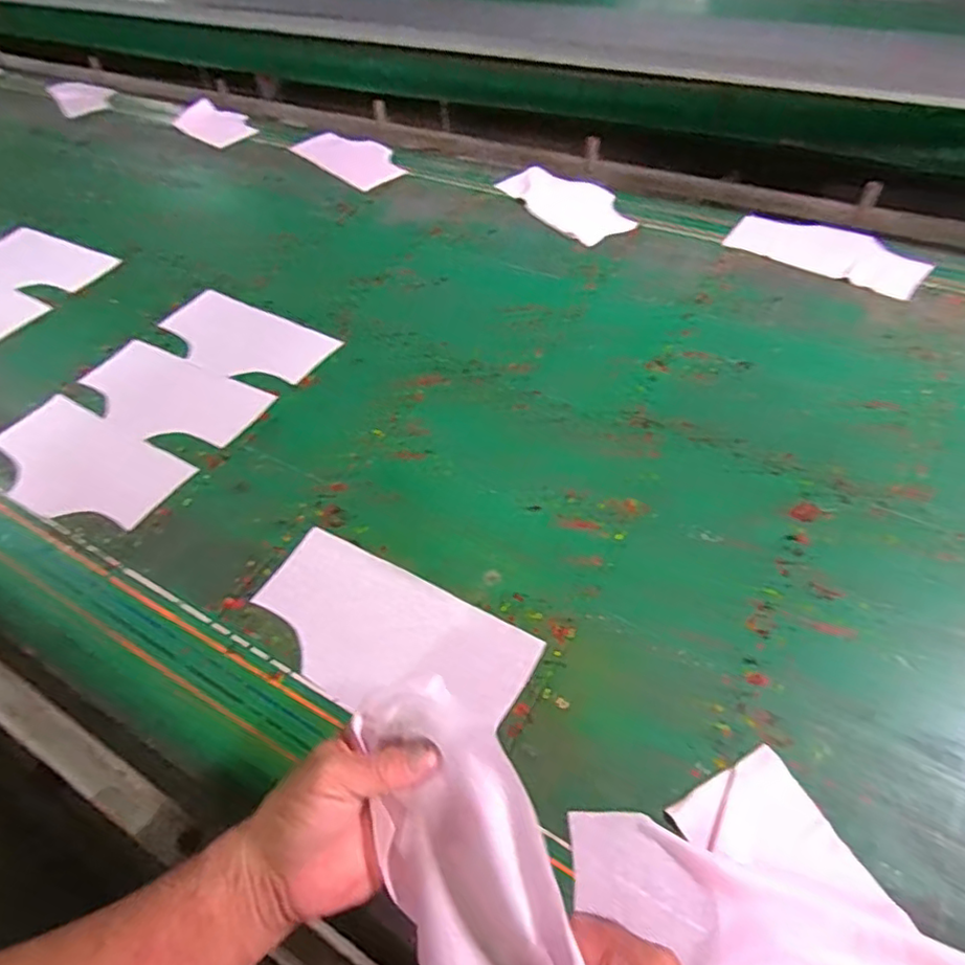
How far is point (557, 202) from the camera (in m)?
1.17
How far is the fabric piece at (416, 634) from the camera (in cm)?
64.1
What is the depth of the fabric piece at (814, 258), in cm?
101.7
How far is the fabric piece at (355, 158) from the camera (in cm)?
136.5
